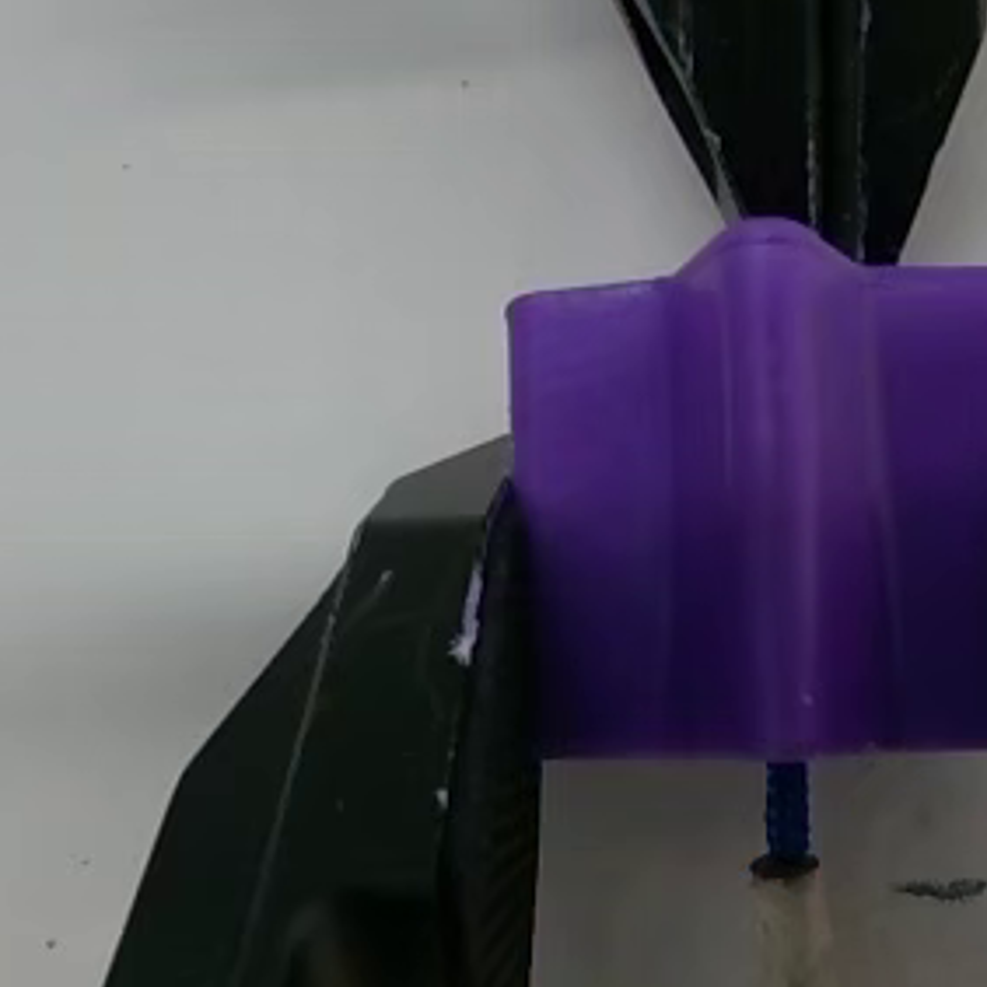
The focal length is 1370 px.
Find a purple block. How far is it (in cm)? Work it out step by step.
Position in the image: (778, 498)
Endpoints: (767, 217), (799, 762)
Span in the image = sqrt((799 - 767)^2 + (762 - 217)^2) = 546 px
True span: about 3.0 cm
Distance from the camera = focal length * true span / span in the image = 1370 * 3.0 / 546 = 7.5 cm
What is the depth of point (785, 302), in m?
0.077
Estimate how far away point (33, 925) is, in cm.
9.6
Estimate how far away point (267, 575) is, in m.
0.101
